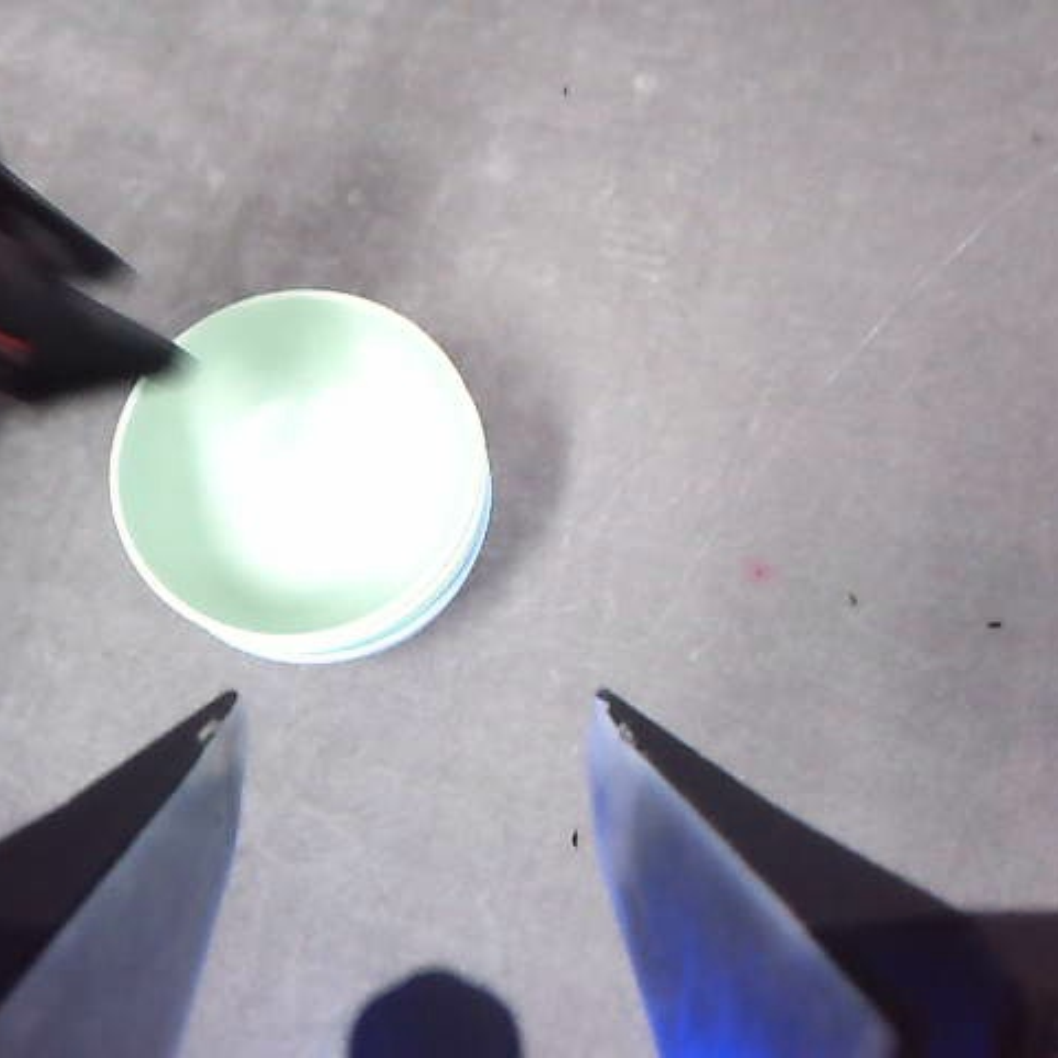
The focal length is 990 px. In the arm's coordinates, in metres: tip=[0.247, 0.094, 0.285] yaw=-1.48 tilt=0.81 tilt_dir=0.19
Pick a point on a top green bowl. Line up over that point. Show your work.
Top green bowl: pixel (300, 474)
Going straight down, the gripper lands at: (480, 894)
Offset right in the image ≈ -0.074 m
Offset up in the image ≈ 0.165 m
Image right, in the arm's axes = (cos(yaw), sin(yaw)) = (cos(-1.48), sin(-1.48)) = (0.091, -0.996)
Image up, in the arm's axes = (-sin(yaw), cos(yaw)) = (0.996, 0.091)
Move = offset right · image right + offset up · image up = -0.074 · (0.091, -0.996) + 0.165 · (0.996, 0.091) = (0.158, 0.089) m
New position = tip + move = (0.247, 0.094) + (0.158, 0.089) = (0.405, 0.183) m
Distance to move = √(0.158² + 0.089²) = 0.181 m
Lined up before the move (within 0.02 m)? 0.181 ≥ 0.02, so no
